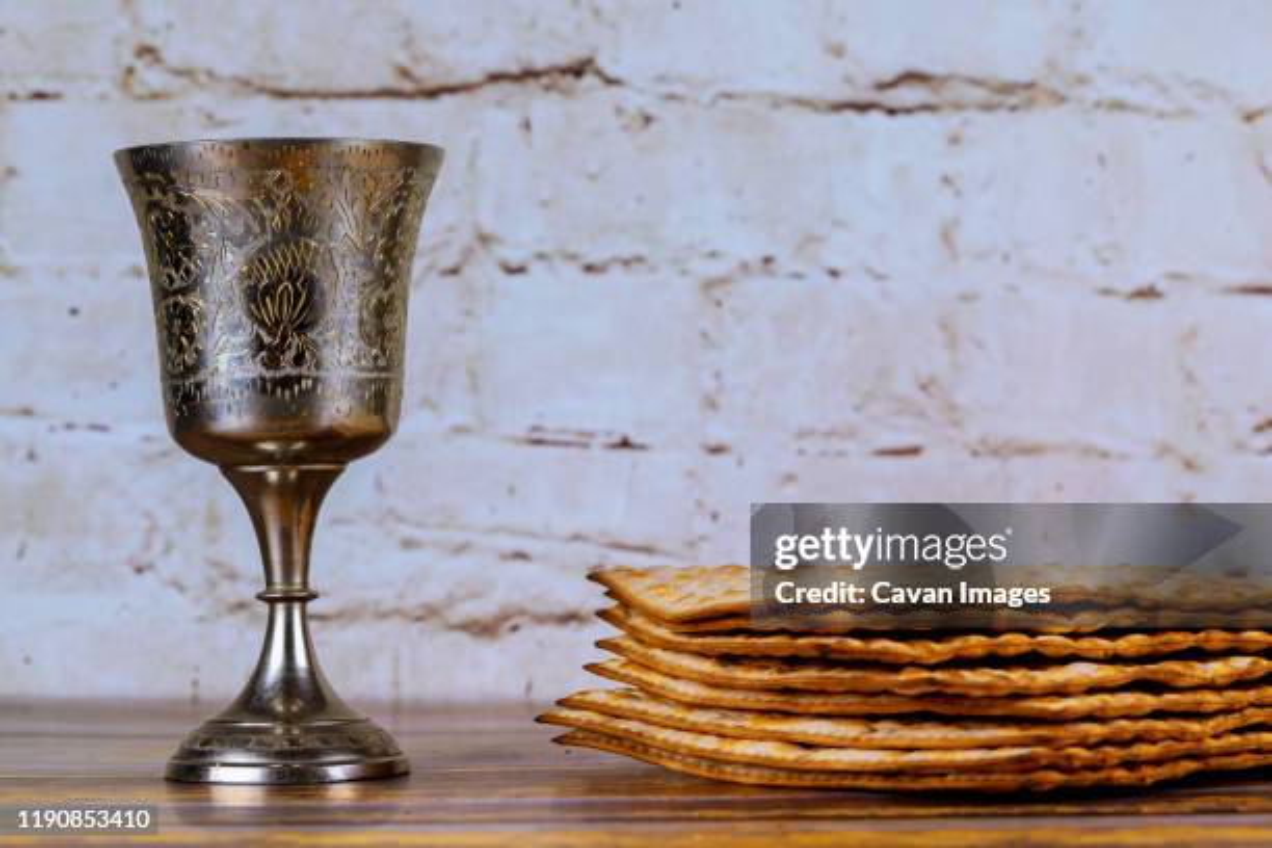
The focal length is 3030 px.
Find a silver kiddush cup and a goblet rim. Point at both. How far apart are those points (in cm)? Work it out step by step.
Silver kiddush cup: pixel (283, 389), depth ≈ 65.5 cm
Goblet rim: pixel (289, 140), depth ≈ 65.0 cm
Difference in the image plane ≈ 5.4 cm
Depth difference = 65.5 - 65.0 = 0.5 cm
Total distance = √(difference in the image plane² + depth difference²) = √(5.4² + 0.5²) = 5.4 cm
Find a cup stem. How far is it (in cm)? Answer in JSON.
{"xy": [285, 666], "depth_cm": 67.1}
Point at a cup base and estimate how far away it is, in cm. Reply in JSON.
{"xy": [285, 753], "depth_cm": 65.5}
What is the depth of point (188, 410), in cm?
66.3
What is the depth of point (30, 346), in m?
0.97
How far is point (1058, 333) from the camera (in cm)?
99.3
